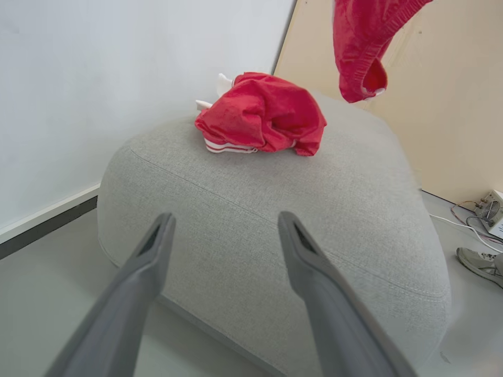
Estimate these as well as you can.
<question>Estimate the distance between the camera and the shoe. A rough figure will do.</question>
<answer>87cm</answer>
<question>Need depth of the red fabric at pixel 265,115 from the camera. A rough figure will do.</question>
<answer>37cm</answer>
<question>Width of the red fabric at pixel 265,115 please. A rough figure will do.</question>
<answer>11cm</answer>
<question>What does the red fabric at pixel 265,115 measure lengthwise? A rough figure will do.</question>
<answer>17cm</answer>
